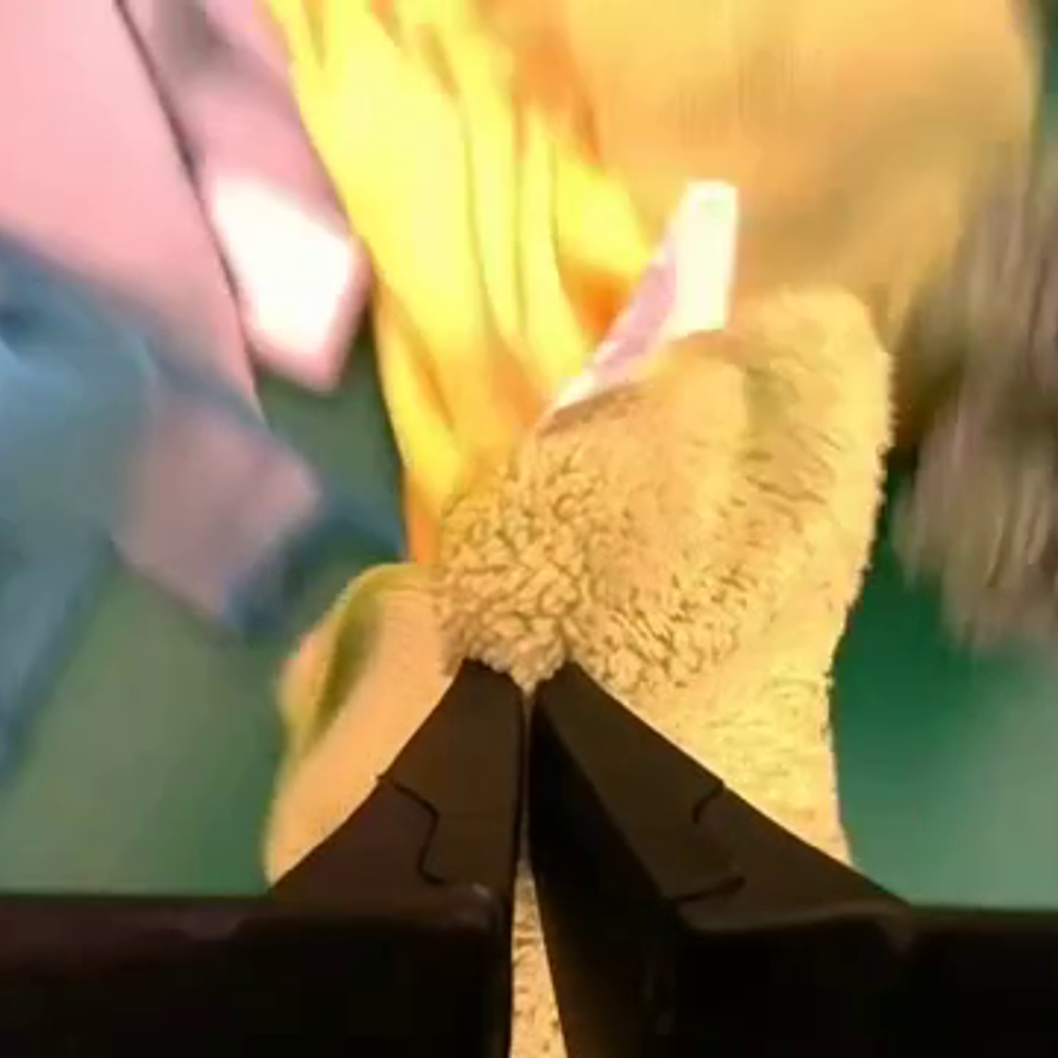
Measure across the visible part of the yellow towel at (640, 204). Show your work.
Real span ≈ 16.4 cm
Edges: (377, 273), (1031, 102)
Span in pixels = √((1031 - 377)² + (273 - 102)²) = 676 px
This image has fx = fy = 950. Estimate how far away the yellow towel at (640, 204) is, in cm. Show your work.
Distance from the camera = focal length × real span / span in pixels = 950 × 16.4 / 676 = 23.0 cm
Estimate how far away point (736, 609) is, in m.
0.119
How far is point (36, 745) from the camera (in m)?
0.223
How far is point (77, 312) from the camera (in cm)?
21.5
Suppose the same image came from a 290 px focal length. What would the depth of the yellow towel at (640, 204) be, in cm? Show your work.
Distance from the camera = focal length × real span / span in pixels = 290 × 16.4 / 676 = 7.0 cm
